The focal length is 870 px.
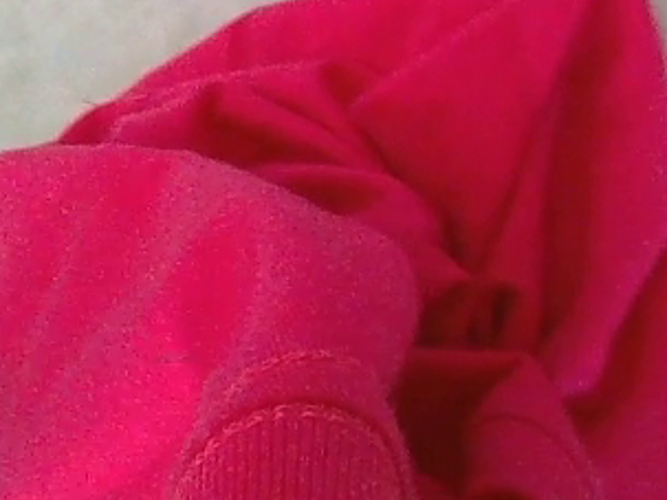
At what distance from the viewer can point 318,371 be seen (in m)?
0.089

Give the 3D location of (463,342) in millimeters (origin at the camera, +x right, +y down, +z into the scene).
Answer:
(27, 19, 179)

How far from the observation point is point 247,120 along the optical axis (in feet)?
0.707

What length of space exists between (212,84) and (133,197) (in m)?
0.046

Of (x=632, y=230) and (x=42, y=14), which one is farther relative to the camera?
(x=42, y=14)

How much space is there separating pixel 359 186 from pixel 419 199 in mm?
14

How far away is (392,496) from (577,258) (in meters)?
0.109

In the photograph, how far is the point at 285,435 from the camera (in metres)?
0.081

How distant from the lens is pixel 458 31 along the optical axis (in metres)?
0.196

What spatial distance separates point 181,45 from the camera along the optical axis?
0.323m

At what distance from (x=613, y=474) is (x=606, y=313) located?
3.1 centimetres

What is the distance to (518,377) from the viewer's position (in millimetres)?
158

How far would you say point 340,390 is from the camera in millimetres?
86

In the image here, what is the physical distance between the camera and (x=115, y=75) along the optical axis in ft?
1.151

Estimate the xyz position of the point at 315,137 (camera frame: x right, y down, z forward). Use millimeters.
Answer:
(-4, -27, 208)

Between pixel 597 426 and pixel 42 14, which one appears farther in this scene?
pixel 42 14
